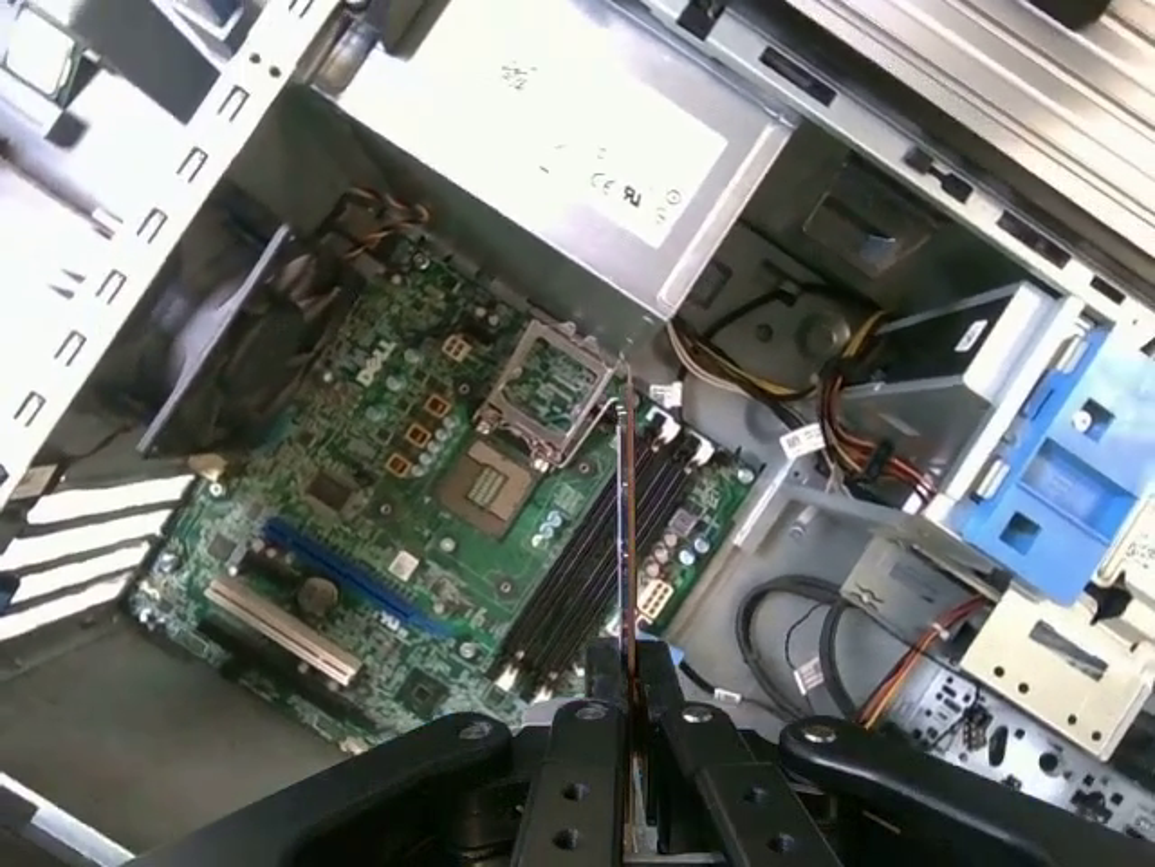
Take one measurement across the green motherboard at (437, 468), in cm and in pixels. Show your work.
Real span ≈ 24.3 cm
Endpoints: (290, 712), (529, 316)
Span in pixels = √((529 - 290)² + (712 - 316)²) = 463 px
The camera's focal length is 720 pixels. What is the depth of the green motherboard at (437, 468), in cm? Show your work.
Distance from the camera = focal length · real span / span in pixels = 720 · 24.3 / 463 = 37.8 cm
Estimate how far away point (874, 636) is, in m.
0.392
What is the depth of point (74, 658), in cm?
32.3
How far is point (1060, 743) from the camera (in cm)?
29.9
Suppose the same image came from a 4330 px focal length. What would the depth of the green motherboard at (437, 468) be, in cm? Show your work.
Distance from the camera = focal length · real span / span in pixels = 4330 · 24.3 / 463 = 227.3 cm
